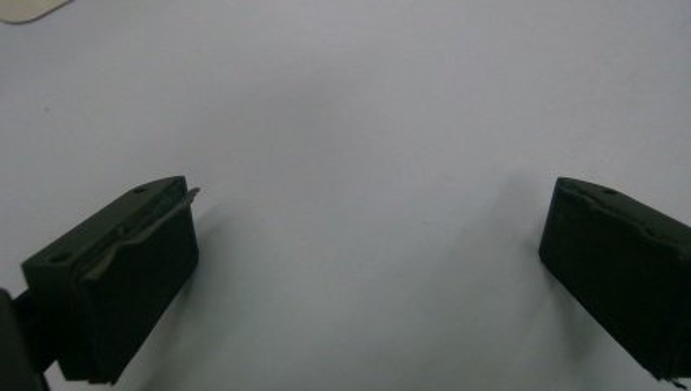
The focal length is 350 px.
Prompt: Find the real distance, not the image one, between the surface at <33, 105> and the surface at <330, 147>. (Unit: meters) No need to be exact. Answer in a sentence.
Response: The actual distance between the surface at <33, 105> and the surface at <330, 147> is close to 0.10 m.

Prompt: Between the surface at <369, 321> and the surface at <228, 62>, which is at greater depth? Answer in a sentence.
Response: Of the surface at <369, 321> and the surface at <228, 62>, the one with the larger depth is the surface at <228, 62>.

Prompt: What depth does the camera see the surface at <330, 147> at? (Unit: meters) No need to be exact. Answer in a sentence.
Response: The surface at <330, 147> sits 0.11 m from the camera.

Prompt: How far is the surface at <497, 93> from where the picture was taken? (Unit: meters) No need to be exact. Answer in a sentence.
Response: From the lens, the surface at <497, 93> is about 0.12 m away.

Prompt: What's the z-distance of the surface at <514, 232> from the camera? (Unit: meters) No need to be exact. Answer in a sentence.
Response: The surface at <514, 232> sits 0.10 m from the camera.

